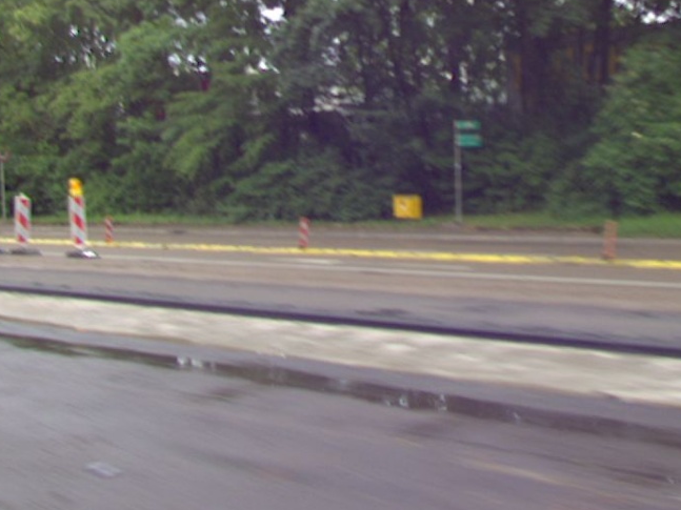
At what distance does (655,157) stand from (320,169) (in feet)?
37.2

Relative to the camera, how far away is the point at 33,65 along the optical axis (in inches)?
1753

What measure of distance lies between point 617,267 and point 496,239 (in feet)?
30.7

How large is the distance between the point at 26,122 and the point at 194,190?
10744mm

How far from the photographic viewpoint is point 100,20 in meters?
42.9

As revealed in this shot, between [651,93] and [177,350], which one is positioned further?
[651,93]

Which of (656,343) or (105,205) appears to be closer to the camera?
(656,343)

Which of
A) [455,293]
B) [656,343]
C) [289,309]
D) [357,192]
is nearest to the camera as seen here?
[656,343]

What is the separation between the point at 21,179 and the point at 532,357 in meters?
39.0

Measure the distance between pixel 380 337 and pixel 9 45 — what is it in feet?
144

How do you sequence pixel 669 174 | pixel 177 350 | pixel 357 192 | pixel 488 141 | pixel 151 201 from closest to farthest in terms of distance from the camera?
pixel 177 350 < pixel 669 174 < pixel 357 192 < pixel 488 141 < pixel 151 201

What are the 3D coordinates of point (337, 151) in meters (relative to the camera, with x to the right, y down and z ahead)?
(-0.10, -3.44, 35.64)

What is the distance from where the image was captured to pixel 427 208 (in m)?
32.3

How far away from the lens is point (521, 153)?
97.8 ft

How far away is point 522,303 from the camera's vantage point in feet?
40.7

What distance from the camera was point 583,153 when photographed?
30985 millimetres

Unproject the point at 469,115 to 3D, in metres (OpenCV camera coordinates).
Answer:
(4.44, -4.67, 35.74)

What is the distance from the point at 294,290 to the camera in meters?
14.7

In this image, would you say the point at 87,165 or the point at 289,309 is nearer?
the point at 289,309

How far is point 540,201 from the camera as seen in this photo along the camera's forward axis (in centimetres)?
2907

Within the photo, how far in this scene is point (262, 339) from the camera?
36.1ft

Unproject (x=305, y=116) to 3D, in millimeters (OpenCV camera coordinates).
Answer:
(-1230, -4817, 37229)

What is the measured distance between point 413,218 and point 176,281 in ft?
48.9
